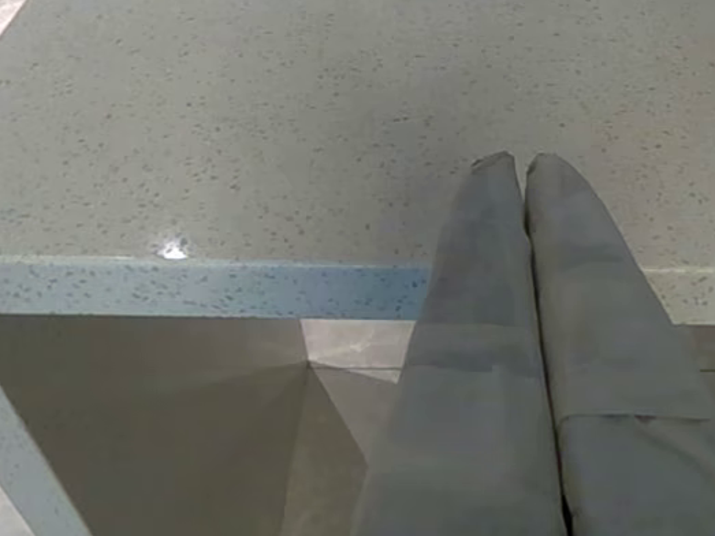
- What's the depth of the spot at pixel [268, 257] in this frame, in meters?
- Around 0.425 meters.
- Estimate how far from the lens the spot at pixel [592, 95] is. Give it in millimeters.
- Roughly 506 millimeters from the viewpoint.
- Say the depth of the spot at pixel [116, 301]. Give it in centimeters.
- 44.6 centimeters from the camera.
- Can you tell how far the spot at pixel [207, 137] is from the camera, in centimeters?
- The depth is 49.4 centimeters.
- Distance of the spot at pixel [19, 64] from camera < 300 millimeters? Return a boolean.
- False
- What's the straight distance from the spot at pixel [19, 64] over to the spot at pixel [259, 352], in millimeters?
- The distance is about 611 millimeters.
